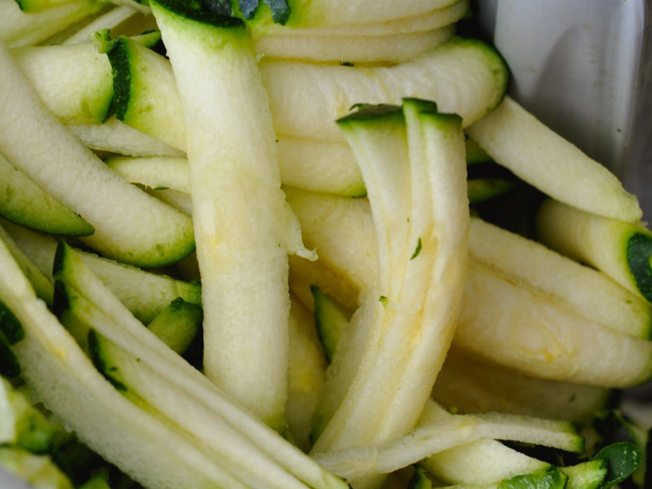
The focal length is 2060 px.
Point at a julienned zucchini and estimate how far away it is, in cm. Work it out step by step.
Pixel: (233, 207)
Endpoints: (207, 23), (267, 422)
Size in pixels = √((267 − 207)² + (422 − 23)²) = 403 px
Real size ≈ 5.0 cm
Distance = focal length × real size ÷ size in pixels = 2060 × 5.0 ÷ 403 = 25.6 cm
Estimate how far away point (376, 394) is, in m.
0.257
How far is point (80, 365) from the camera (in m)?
0.241
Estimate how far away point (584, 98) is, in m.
0.290
